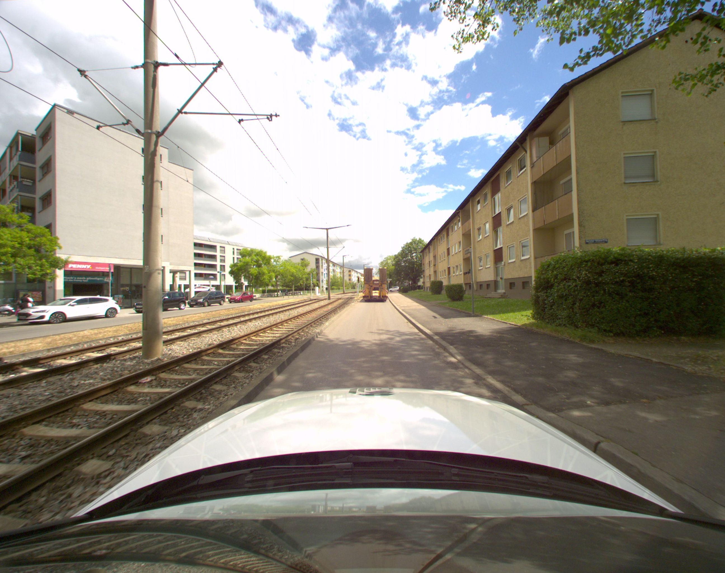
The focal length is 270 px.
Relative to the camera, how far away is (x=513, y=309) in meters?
11.7

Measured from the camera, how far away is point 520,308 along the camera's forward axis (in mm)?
11687

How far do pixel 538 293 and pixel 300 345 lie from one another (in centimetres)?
697

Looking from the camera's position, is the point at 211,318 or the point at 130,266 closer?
the point at 211,318

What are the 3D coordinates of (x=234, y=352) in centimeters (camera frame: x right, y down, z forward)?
(-351, 177, 716)

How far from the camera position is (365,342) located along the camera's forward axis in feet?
23.7

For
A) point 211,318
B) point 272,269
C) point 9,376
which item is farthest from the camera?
point 272,269

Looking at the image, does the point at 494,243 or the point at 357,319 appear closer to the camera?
the point at 357,319

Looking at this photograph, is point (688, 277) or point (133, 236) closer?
point (688, 277)

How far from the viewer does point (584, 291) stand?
251 inches

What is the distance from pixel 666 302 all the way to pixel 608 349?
2078 millimetres

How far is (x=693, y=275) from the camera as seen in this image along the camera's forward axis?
5924 mm

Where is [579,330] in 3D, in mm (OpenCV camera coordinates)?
(4945, 1045, 6314)

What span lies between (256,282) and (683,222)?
4214cm

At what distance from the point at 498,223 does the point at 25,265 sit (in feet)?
96.3

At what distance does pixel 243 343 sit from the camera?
26.7 ft

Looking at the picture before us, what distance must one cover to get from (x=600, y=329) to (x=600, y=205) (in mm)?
8989

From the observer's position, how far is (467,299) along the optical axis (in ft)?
66.7

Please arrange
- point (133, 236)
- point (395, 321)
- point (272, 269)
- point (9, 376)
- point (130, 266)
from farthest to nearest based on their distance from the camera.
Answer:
point (272, 269) → point (130, 266) → point (133, 236) → point (395, 321) → point (9, 376)

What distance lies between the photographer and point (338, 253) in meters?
37.2

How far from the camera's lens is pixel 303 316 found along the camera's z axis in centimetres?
1567

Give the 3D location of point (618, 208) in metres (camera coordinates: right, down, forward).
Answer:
(11.18, -3.37, 12.09)

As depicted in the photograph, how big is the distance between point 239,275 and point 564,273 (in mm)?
40807
